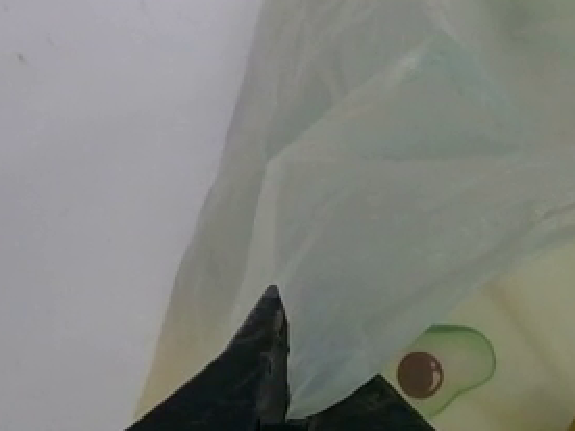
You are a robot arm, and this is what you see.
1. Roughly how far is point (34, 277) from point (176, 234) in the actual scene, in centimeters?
8.3
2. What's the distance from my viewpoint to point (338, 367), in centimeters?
10.4
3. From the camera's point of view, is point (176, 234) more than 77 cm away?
no
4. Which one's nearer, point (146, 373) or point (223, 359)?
point (223, 359)
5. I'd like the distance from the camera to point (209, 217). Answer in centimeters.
41.9
